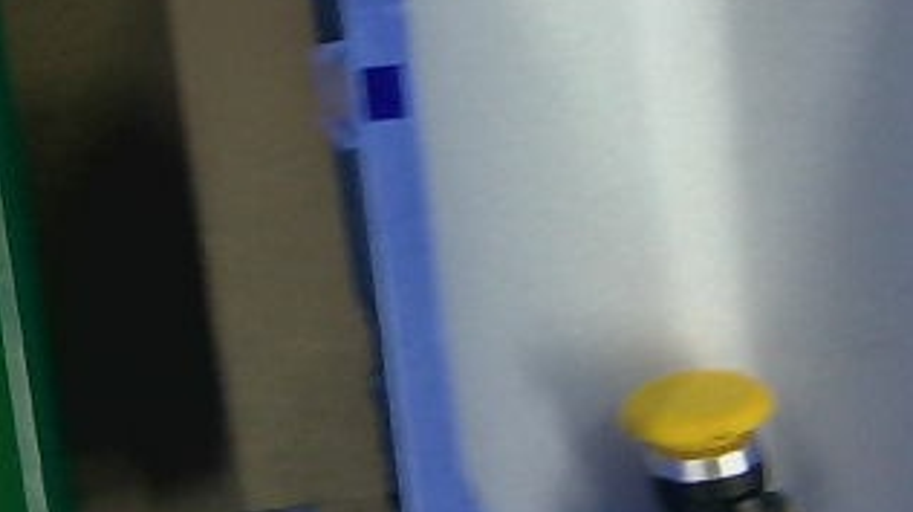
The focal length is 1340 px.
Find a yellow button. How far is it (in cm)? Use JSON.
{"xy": [694, 415], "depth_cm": 34.7}
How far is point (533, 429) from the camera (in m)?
0.368
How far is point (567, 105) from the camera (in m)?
0.364
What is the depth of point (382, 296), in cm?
25.4
